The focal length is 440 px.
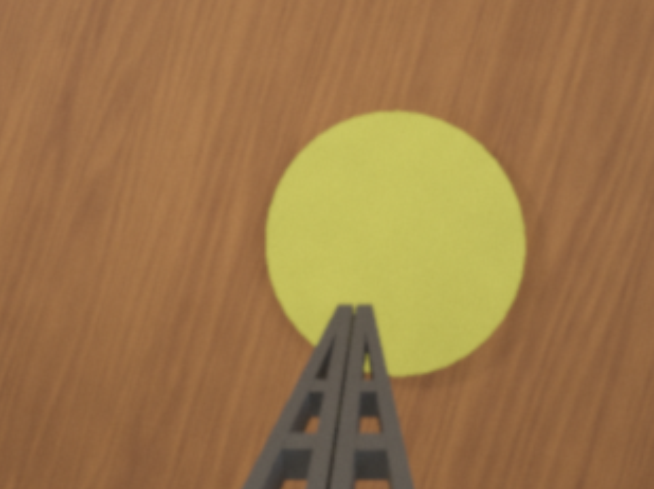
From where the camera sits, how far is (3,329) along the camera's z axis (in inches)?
8.54

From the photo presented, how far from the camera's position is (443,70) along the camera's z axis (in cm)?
15.2

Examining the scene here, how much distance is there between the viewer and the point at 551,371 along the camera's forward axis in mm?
149

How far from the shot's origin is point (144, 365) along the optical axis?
19.7 cm

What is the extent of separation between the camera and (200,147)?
0.603ft

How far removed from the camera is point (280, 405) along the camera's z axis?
18.0cm
